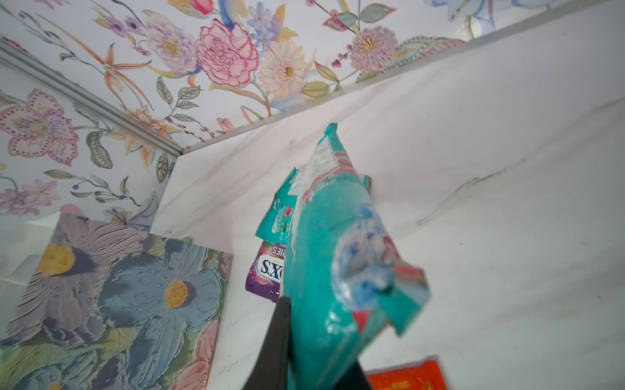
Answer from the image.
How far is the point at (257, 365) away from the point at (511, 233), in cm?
about 30.3 cm

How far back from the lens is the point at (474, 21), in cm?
about 36.8 cm

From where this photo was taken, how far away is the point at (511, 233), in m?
about 0.242 m

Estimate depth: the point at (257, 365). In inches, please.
about 2.4 in

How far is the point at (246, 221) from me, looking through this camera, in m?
about 0.470 m

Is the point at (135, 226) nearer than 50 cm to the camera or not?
no

